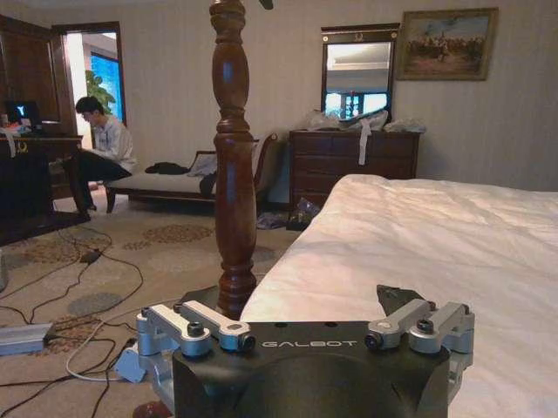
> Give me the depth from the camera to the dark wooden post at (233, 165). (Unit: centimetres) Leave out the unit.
76.3
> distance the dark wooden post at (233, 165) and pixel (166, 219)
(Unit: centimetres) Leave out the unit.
281.8
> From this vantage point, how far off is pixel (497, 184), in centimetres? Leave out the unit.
336.0
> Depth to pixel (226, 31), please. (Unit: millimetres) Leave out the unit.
697
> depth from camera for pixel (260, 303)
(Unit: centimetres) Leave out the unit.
46.1
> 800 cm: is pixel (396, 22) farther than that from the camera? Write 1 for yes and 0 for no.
0
